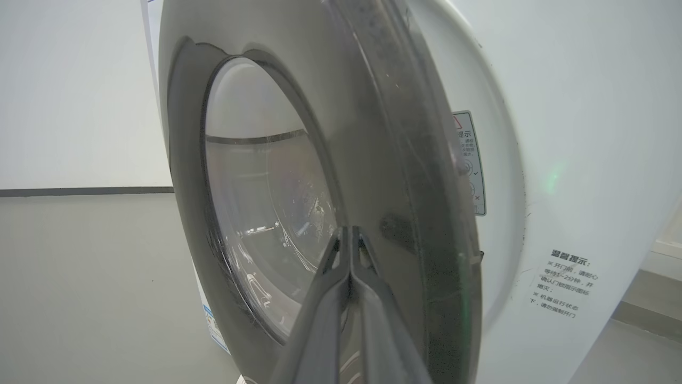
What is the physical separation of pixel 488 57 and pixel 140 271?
109.1 cm

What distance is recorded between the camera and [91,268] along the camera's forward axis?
33.47 inches

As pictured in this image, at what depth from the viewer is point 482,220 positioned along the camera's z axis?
0.20 metres

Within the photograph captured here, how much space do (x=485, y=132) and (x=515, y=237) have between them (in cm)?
8.0

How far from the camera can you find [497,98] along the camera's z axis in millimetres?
170

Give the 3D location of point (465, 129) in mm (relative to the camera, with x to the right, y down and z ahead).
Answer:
(94, -44, 192)

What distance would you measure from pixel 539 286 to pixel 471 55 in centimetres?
16.6

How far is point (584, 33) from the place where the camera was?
131 millimetres

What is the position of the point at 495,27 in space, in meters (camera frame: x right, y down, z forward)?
(0.095, -0.097, 0.154)

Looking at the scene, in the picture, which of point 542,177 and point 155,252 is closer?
point 542,177

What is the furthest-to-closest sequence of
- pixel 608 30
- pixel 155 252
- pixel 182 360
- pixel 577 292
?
pixel 155 252
pixel 182 360
pixel 577 292
pixel 608 30

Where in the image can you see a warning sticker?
(468, 160)

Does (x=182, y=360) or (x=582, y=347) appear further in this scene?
(x=182, y=360)

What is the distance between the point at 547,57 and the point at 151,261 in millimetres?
1143

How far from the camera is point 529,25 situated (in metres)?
0.14

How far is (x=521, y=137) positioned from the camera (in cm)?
16.7

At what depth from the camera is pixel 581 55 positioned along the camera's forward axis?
13.4 centimetres

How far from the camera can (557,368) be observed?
7.03 inches
